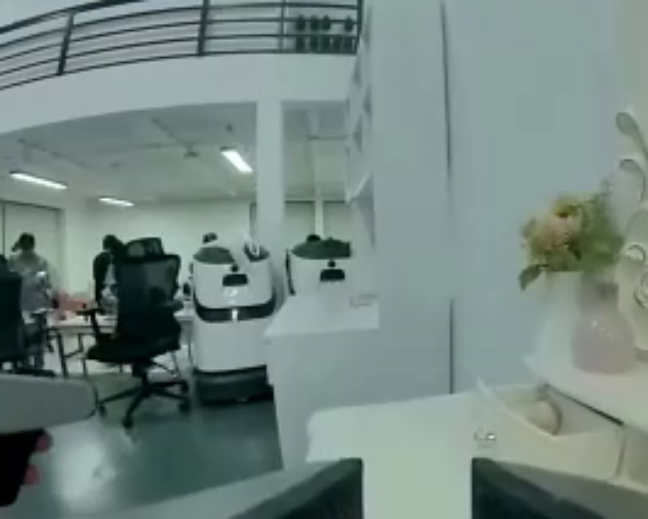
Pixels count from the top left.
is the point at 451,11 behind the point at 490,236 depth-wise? Yes
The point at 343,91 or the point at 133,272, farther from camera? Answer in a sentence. The more distant is the point at 343,91.
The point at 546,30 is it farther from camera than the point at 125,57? No
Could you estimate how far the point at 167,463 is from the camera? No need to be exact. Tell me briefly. 169 centimeters or so.
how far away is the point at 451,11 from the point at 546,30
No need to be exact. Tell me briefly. Close to 62 centimeters.
